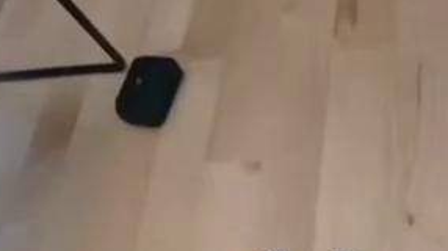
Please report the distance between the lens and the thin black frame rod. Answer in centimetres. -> 49.3
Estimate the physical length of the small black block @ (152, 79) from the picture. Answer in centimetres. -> 6.3
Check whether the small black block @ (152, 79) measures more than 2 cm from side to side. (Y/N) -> Y
